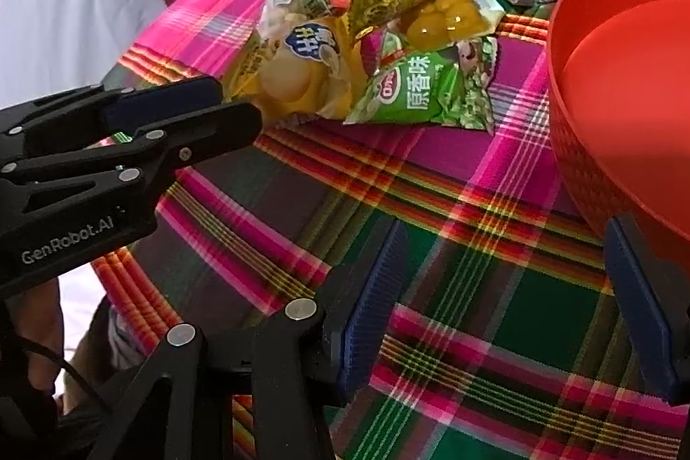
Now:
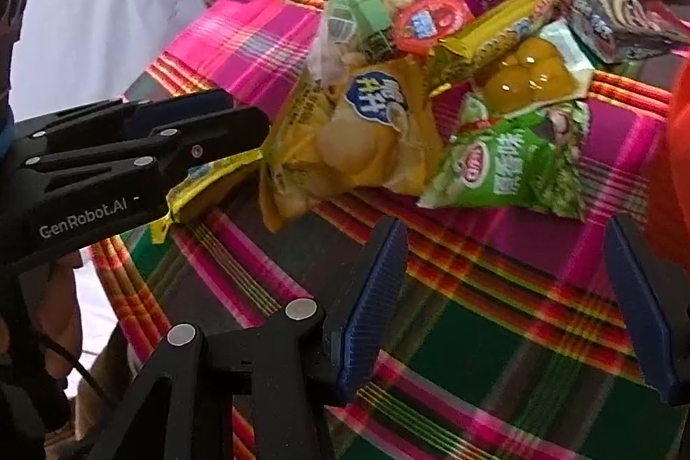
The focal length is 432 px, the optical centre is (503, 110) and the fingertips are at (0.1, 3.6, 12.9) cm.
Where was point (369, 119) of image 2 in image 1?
[303, 57]
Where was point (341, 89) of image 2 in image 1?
[282, 39]
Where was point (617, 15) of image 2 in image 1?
out of view
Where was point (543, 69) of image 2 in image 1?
[456, 12]
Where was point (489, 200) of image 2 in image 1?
[403, 115]
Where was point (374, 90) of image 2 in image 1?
[309, 35]
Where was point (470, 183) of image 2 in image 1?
[385, 99]
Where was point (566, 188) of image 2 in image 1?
[473, 104]
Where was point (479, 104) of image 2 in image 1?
[395, 37]
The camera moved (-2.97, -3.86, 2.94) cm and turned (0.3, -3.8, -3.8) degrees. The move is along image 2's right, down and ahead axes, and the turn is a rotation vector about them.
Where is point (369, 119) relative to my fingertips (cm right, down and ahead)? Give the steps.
Same point in image 1: (303, 57)
Lens distortion: too large to triangulate
Depth by eye ≈ 19.4 cm
Right of the camera ≈ -6.2 cm
Down from the camera ≈ 0.4 cm
Offset = (right, down, depth) − fingertips = (-6.2, 0.4, 19.4) − (0.1, 3.6, 12.9) = (-6.3, -3.2, 6.5) cm
Is that point where the fingertips would close? no
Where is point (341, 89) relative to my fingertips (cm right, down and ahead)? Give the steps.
Same point in image 1: (282, 39)
Lens distortion: too large to triangulate
Depth by eye ≈ 22.5 cm
Right of the camera ≈ -8.9 cm
Down from the camera ≈ -1.2 cm
Offset = (right, down, depth) − fingertips = (-8.9, -1.2, 22.5) − (0.1, 3.6, 12.9) = (-9.0, -4.8, 9.6) cm
Is that point where the fingertips would close? no
